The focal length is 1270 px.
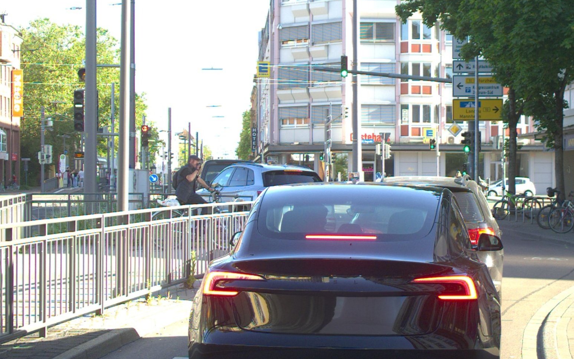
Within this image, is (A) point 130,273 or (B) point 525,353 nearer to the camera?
(B) point 525,353

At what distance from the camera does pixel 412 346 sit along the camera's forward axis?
22.0 ft

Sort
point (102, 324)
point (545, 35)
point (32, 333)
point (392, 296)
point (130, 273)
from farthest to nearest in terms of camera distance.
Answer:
point (545, 35) → point (130, 273) → point (102, 324) → point (32, 333) → point (392, 296)

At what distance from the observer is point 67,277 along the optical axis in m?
10.7

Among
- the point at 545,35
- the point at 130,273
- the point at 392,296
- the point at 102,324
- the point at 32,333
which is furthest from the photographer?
the point at 545,35

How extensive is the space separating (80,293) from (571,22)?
63.4 feet

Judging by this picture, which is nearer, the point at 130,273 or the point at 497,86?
the point at 130,273

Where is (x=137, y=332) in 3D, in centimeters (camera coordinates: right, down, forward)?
(-129, 131, 1098)

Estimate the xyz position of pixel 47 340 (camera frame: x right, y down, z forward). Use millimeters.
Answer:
(-1923, 1288, 10217)

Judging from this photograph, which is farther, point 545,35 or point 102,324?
point 545,35

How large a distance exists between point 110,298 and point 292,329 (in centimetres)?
515

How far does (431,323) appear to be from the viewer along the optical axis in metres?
6.82

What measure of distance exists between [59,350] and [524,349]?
3972mm

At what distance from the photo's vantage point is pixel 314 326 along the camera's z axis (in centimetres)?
686

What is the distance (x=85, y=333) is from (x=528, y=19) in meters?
20.1

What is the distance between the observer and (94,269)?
11.3 metres

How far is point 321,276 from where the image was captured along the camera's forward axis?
6824 millimetres

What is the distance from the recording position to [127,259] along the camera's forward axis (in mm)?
12269

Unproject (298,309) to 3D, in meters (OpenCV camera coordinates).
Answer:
(0.06, 0.70, 6.88)

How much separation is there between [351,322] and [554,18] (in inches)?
868

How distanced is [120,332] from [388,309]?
15.0ft

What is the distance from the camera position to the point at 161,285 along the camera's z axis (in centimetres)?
1317

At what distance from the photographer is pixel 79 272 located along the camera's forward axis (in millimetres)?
10980
